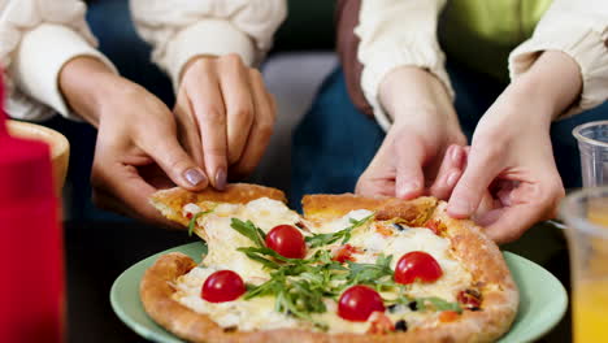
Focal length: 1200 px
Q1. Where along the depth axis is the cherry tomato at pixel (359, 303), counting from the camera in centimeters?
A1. The distance from the camera to the cherry tomato at pixel (359, 303) comes out to 75.1 cm.

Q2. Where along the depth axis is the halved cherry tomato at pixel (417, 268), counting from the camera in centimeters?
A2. The distance from the camera to the halved cherry tomato at pixel (417, 268) comes out to 79.9 cm.

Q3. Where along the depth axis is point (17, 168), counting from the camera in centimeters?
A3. The distance from the camera to point (17, 168) comes out to 63.8 cm.

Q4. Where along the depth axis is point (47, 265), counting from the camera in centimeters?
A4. The distance from the camera to point (47, 265) comes out to 65.6 cm.

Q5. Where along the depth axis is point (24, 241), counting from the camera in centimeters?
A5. The distance from the camera to point (24, 241) comes out to 64.7 cm.

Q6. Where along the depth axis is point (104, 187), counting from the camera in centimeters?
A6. The distance from the camera to point (104, 187) comes out to 104.5 cm.

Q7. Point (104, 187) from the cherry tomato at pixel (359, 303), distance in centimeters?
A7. The Euclidean distance from point (104, 187) to the cherry tomato at pixel (359, 303) measures 36.7 cm.

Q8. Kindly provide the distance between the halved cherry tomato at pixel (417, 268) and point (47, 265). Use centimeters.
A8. From the halved cherry tomato at pixel (417, 268) to point (47, 265) it is 26.0 cm.

